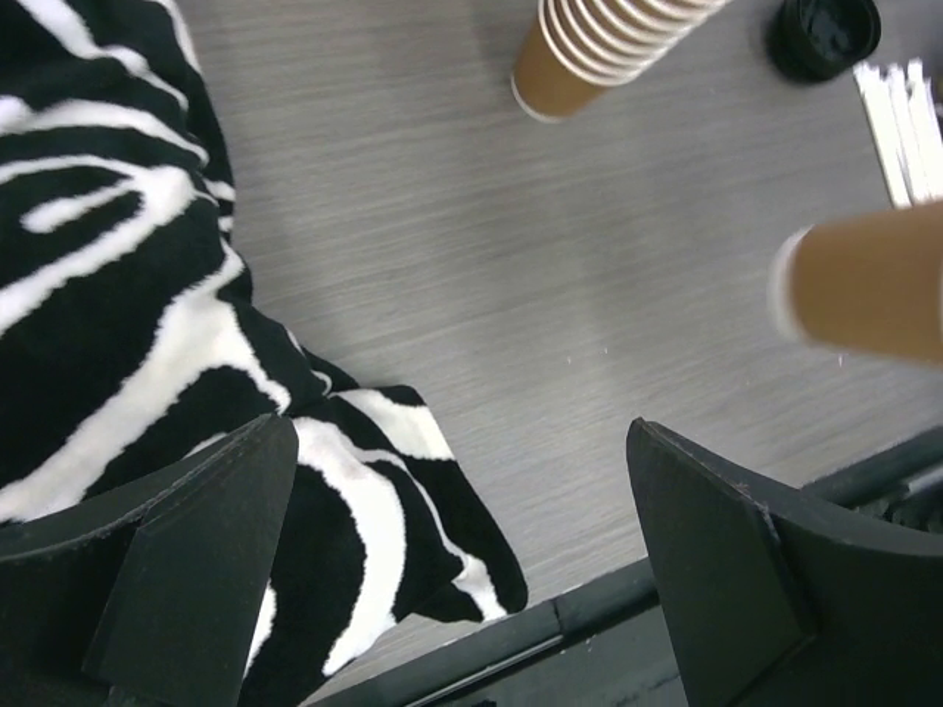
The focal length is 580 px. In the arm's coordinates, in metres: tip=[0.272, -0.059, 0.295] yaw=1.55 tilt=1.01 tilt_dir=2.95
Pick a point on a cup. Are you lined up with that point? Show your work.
Cup: pixel (870, 282)
Going straight down, the gripper lands at: (369, 421)
Offset right in the picture ≈ 0.200 m
Offset up in the picture ≈ 0.063 m
Picture right, in the arm's axes = (cos(yaw), sin(yaw)) = (cos(1.55), sin(1.55)) = (0.021, 1.000)
Picture up, in the arm's axes = (-sin(yaw), cos(yaw)) = (-1.000, 0.021)
Move = offset right × picture right + offset up × picture up = 0.200 × (0.021, 1.000) + 0.063 × (-1.000, 0.021) = (-0.059, 0.201) m
Goal = tip + move = (0.272, -0.059) + (-0.059, 0.201) = (0.213, 0.142) m
Distance to move = √((-0.059)² + 0.201²) = 0.209 m
Lined up (within 0.02 m)? 0.209 ≥ 0.02, so no
